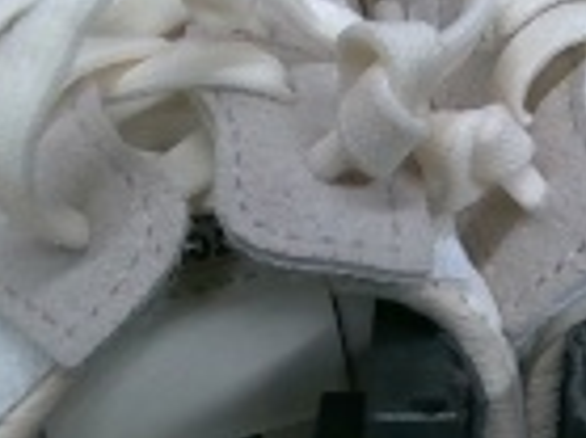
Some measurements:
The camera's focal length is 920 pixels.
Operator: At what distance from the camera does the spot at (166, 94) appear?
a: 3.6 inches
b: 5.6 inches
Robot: a
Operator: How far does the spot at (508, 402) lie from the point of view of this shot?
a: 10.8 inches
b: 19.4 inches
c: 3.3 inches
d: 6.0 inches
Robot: c
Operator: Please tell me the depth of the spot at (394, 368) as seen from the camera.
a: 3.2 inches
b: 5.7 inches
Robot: a
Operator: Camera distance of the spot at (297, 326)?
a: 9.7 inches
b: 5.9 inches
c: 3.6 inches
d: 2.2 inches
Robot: c
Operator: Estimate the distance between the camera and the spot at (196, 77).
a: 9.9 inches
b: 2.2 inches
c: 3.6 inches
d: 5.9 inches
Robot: c
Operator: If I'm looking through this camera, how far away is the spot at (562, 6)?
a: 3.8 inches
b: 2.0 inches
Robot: a
